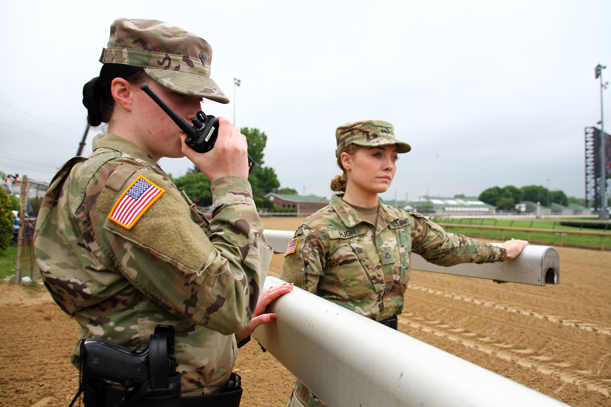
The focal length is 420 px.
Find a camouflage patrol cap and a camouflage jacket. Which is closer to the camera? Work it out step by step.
Camouflage patrol cap: at (164, 56), depth ~ 78.3 cm
Camouflage jacket: at (153, 260), depth ~ 63.4 cm
Comparison: 63.4 < 78.3
Closer to the camera: camouflage jacket
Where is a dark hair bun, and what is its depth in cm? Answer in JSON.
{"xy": [103, 93], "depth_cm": 85.6}
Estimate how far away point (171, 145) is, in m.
0.81
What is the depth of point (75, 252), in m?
0.69
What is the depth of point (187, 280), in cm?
62.5
